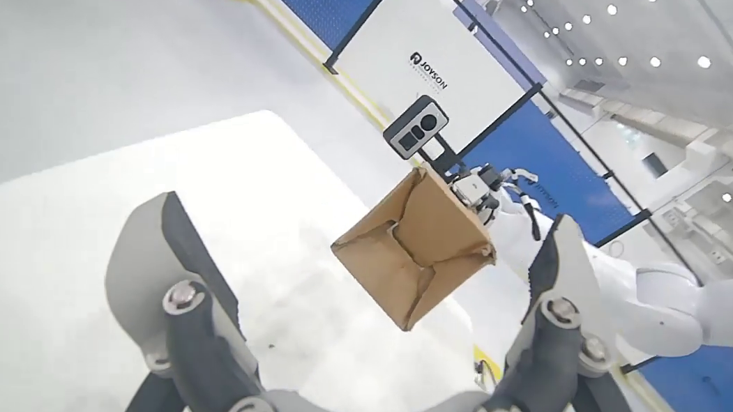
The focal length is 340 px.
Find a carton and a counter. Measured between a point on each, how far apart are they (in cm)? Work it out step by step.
Carton: at (413, 252), depth ≈ 23.7 cm
Counter: at (58, 247), depth ≈ 25.3 cm
Difference across the image ≈ 28.1 cm
Depth difference = 25.3 - 23.7 = 1.6 cm
Distance = √(difference across the image² + depth difference²) = √(28.1² + 1.6²) = 28.1 cm
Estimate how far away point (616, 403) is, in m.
0.07
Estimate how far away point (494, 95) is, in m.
2.67
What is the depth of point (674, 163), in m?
5.55
